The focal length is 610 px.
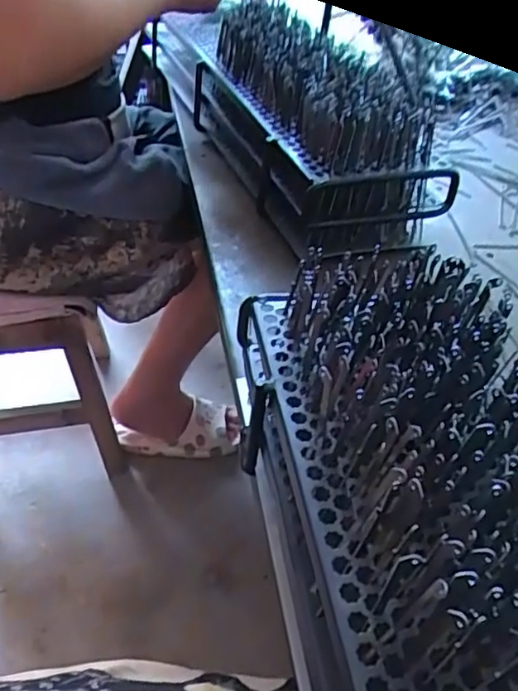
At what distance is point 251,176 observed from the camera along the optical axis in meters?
0.63

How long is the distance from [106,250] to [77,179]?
3.58 inches

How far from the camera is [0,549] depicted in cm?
92.2

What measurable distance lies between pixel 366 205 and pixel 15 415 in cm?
59.4

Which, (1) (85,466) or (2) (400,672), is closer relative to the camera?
(2) (400,672)

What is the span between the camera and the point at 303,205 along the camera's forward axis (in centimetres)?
52.9

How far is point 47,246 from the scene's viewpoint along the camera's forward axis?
0.70 meters

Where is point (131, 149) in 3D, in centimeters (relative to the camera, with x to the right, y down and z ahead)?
(-16.1, -24.6, 76.6)

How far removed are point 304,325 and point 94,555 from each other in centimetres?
69.5

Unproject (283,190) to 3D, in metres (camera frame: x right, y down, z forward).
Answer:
(0.023, -0.147, 0.583)

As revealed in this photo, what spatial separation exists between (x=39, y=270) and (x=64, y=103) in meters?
0.20

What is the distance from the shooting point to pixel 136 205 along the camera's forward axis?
0.74m

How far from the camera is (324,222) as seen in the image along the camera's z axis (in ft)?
1.76

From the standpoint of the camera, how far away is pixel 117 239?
73.3 cm

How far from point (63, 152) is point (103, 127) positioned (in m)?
0.08

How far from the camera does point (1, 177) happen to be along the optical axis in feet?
2.15

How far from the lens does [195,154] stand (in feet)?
2.53

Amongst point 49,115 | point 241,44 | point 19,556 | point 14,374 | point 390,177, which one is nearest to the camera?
point 390,177

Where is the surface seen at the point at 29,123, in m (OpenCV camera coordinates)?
(-0.252, -0.244, 0.667)

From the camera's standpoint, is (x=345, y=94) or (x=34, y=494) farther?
(x=34, y=494)

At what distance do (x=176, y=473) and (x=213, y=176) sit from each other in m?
0.52

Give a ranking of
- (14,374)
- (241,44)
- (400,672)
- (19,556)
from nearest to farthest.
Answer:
1. (400,672)
2. (241,44)
3. (19,556)
4. (14,374)

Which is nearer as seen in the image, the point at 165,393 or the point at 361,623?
the point at 361,623
